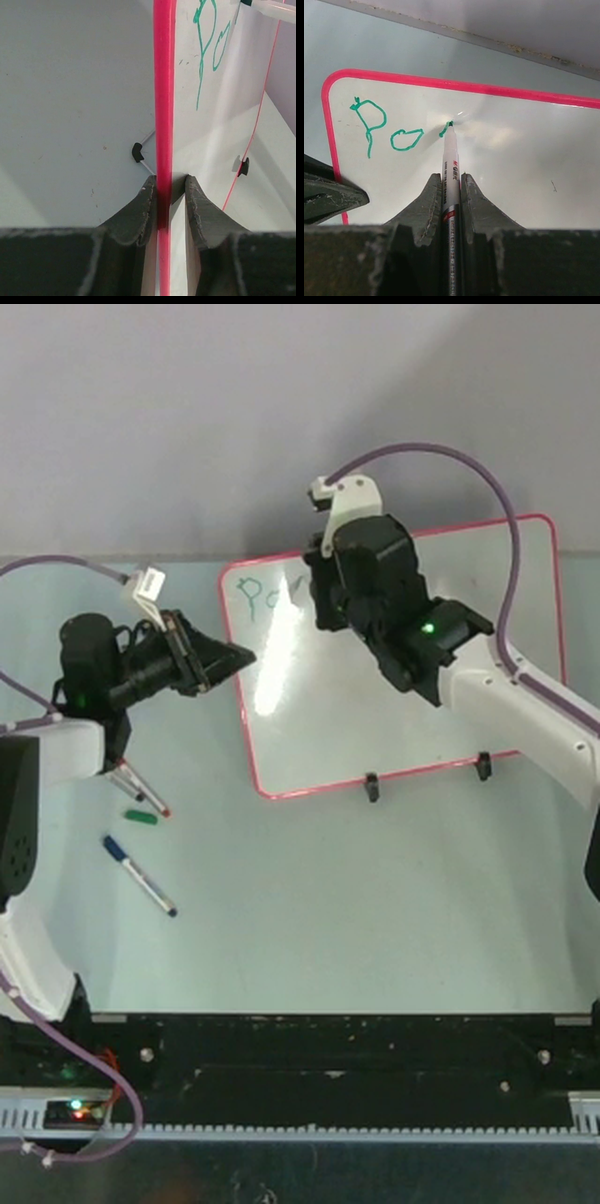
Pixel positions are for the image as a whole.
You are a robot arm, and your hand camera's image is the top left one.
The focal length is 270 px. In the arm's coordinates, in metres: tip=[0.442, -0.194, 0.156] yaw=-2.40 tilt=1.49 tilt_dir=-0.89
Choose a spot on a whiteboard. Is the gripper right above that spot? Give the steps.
Whiteboard: at (164, 92)
Spot straight below the gripper: (74, 240)
Error right in the picture ≈ -0.044 m (measured parallel to the ground, though from here the point appears right of the landing spot)
Error up in the picture ≈ 0.002 m
Picture right, in the arm's axes = (cos(yaw), sin(yaw)) = (cos(-2.40), sin(-2.40)) = (-0.737, -0.675)
Picture up, in the arm's axes = (-sin(yaw), cos(yaw)) = (0.675, -0.737)
Move = error right × picture right + error up × picture up = -0.044 × (-0.737, -0.675) + 0.002 × (0.675, -0.737) = (0.034, 0.028) m
Goal = tip + move = (0.442, -0.194) + (0.034, 0.028) = (0.476, -0.166) m
Length of the move = √(0.034² + 0.028²) = 0.044 m
Lined up (within 0.02 m)? 0.044 ≥ 0.02, so no
